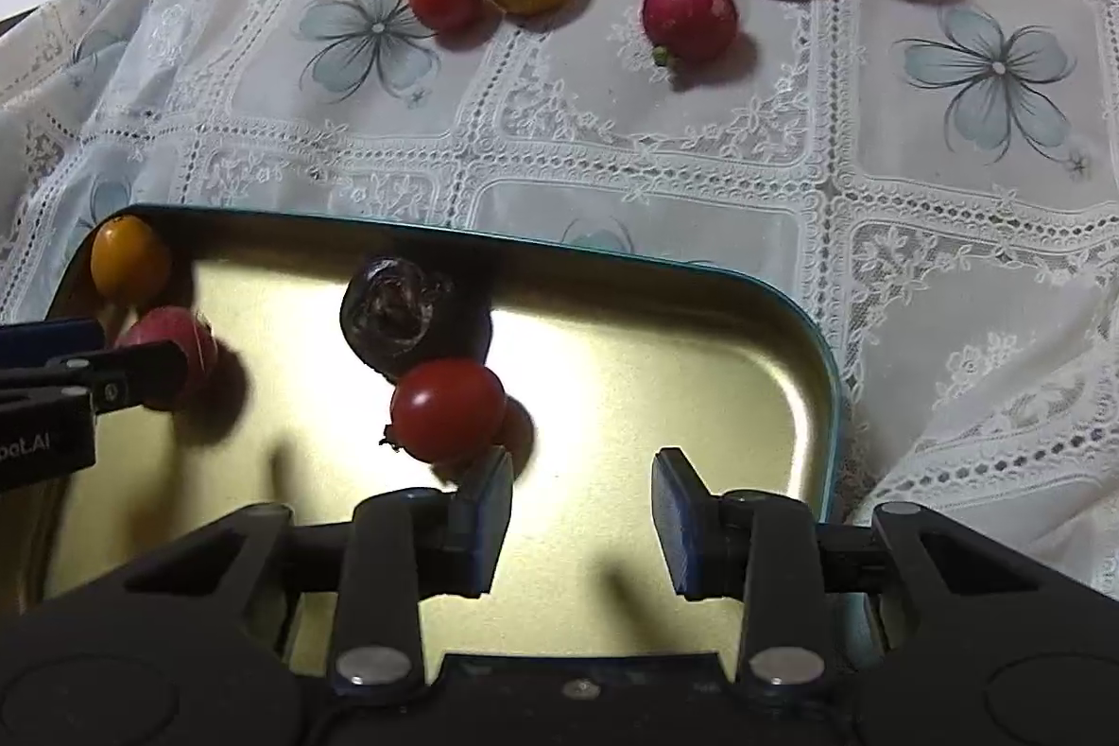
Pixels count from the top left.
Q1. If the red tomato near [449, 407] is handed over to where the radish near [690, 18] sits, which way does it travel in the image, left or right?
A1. Right.

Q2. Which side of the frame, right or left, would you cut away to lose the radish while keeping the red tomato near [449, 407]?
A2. Right.

